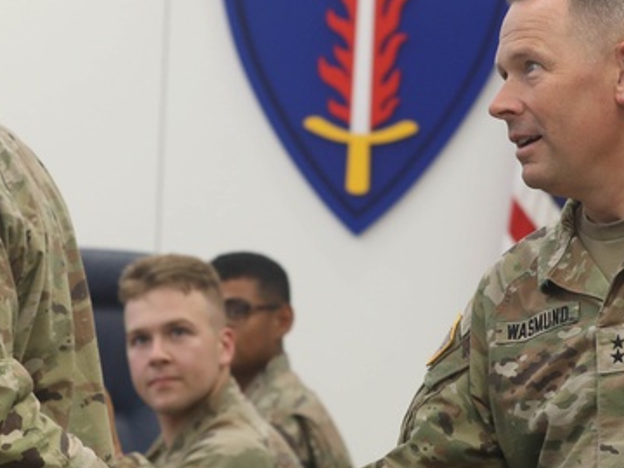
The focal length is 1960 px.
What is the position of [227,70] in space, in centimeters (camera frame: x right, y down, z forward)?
(-24, -47, 569)

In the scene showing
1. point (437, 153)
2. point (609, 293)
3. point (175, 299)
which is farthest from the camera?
point (437, 153)

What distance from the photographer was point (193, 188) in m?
5.68

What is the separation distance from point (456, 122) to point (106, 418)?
3.26m

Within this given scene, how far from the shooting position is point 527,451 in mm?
2283

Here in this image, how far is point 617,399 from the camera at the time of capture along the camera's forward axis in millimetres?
2164

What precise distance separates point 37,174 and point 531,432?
0.67 meters

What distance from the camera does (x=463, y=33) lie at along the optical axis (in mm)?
5539

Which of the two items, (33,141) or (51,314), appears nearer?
(51,314)

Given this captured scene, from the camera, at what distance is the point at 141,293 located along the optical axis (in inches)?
138

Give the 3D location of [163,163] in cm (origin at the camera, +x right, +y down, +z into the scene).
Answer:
(-43, -20, 570)

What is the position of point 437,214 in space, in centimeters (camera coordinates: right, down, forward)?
(36, -6, 556)

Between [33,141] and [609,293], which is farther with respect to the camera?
[33,141]

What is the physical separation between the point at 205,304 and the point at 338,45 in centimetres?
227

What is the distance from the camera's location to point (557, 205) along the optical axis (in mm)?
5559

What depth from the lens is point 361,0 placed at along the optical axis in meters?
5.62

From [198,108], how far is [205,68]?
0.38ft

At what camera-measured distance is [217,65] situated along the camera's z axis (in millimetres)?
5693

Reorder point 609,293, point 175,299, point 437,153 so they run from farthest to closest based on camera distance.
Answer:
1. point 437,153
2. point 175,299
3. point 609,293

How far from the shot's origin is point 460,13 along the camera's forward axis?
5.54 meters

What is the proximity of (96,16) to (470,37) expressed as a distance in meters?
1.11

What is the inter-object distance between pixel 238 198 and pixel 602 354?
11.6 feet

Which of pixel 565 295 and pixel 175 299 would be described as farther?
pixel 175 299
